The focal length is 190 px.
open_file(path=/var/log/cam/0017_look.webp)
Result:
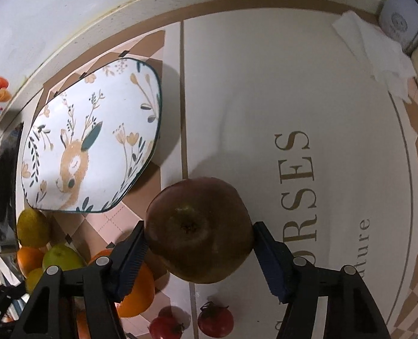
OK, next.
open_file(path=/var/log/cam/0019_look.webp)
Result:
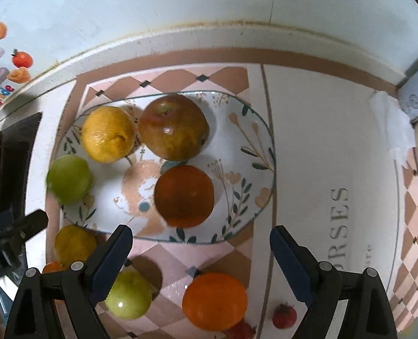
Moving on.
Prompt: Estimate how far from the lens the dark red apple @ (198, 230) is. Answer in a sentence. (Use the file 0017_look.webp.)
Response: From the lens, the dark red apple @ (198, 230) is about 8.3 cm away.

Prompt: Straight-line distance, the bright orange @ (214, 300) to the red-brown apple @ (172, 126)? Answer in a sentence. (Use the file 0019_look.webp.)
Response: The 3D distance between the bright orange @ (214, 300) and the red-brown apple @ (172, 126) comes to 15.1 cm.

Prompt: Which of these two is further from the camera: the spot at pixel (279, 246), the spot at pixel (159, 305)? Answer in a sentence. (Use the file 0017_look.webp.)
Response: Of the pair the spot at pixel (279, 246) and the spot at pixel (159, 305), the one farther out is the spot at pixel (159, 305).

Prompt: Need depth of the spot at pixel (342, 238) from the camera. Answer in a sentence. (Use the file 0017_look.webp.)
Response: The range from the camera to the spot at pixel (342, 238) is 11.0 cm.

